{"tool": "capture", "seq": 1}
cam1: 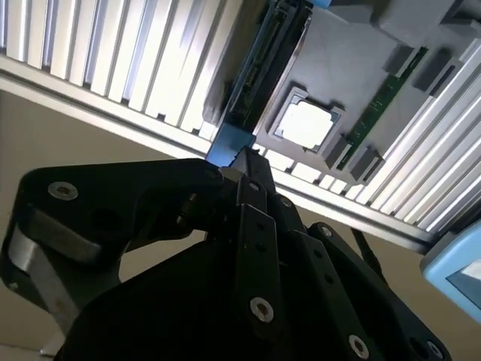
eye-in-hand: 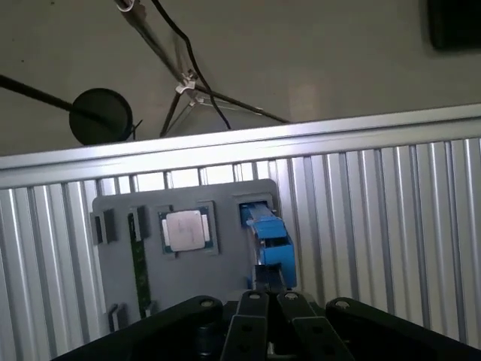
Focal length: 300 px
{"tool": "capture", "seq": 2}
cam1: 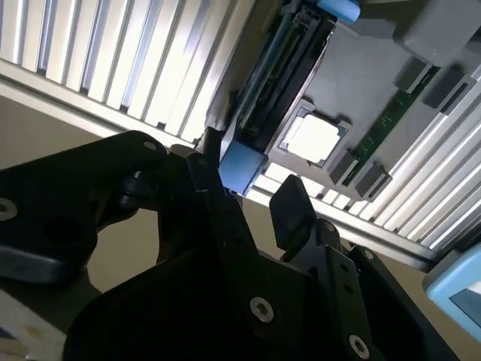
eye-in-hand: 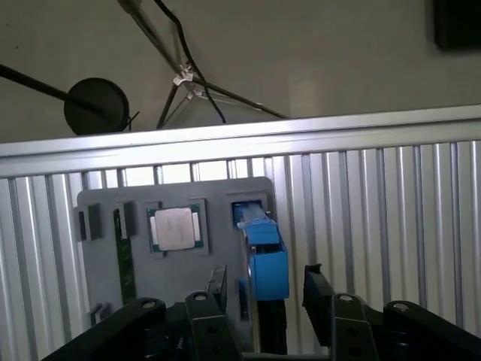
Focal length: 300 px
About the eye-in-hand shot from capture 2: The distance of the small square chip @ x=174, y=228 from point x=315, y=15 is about 112.2 centimeters.
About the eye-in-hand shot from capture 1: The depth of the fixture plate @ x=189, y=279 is 32.9 centimeters.
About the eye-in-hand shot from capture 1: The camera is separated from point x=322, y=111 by 114.3 centimeters.
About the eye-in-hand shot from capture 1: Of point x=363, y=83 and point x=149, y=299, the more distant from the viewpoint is point x=363, y=83.
